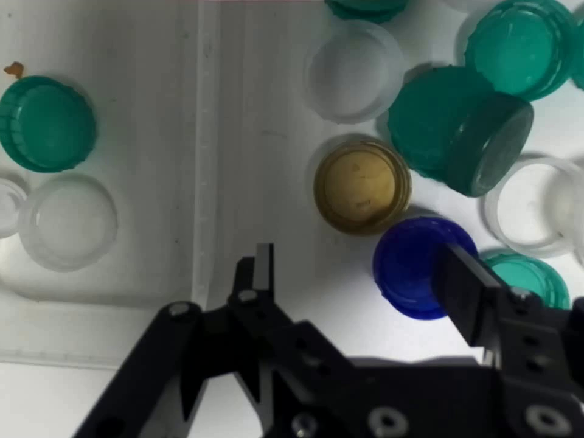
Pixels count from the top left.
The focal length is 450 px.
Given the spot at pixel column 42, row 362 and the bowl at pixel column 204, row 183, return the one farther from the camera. bowl at pixel column 204, row 183
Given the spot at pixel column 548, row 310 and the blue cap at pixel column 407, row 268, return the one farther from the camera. blue cap at pixel column 407, row 268
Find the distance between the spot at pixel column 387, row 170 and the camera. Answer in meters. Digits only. 0.191
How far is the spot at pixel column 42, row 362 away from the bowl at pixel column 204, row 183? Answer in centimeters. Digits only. 9.4
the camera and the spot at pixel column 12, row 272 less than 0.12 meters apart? No
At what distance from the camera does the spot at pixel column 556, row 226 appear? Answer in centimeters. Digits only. 19.1
